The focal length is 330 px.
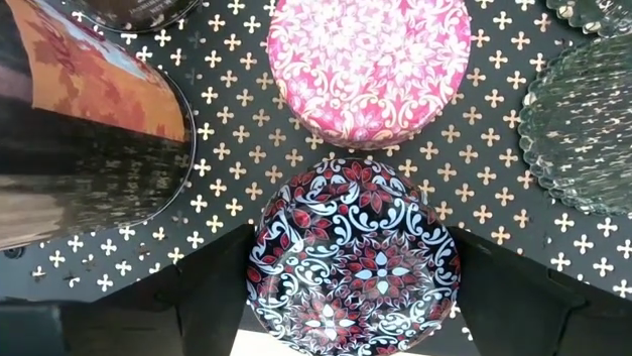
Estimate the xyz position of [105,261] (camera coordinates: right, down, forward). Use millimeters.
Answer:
(-96, 38, 148)

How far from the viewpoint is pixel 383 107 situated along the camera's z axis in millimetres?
97

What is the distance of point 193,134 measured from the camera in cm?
14.2

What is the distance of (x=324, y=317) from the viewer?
9.7 cm

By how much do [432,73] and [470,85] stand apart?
50mm

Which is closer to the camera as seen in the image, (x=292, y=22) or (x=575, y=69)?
(x=292, y=22)

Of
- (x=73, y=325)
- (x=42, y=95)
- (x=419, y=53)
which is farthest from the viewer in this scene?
(x=419, y=53)

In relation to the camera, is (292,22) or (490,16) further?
(490,16)

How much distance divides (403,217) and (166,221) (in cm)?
10.9

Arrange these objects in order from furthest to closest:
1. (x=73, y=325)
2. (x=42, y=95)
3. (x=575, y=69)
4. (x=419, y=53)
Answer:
(x=575, y=69)
(x=419, y=53)
(x=42, y=95)
(x=73, y=325)

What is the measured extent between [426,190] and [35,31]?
131mm

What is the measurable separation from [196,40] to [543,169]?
158 mm

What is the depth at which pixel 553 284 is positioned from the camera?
66mm

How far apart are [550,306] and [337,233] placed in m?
0.048

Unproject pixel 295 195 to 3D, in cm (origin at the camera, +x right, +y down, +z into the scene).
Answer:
(-0.6, 0.5, 9.0)

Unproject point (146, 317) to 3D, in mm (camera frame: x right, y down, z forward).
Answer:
(-27, 22, 51)

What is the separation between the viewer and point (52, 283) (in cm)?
15.0

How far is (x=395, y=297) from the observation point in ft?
0.305

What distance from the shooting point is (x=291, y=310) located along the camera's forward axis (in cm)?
9.7

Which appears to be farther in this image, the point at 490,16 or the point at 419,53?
the point at 490,16

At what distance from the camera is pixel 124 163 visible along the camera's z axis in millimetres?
102

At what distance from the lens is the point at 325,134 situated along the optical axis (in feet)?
0.347

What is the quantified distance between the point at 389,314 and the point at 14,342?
0.084 m
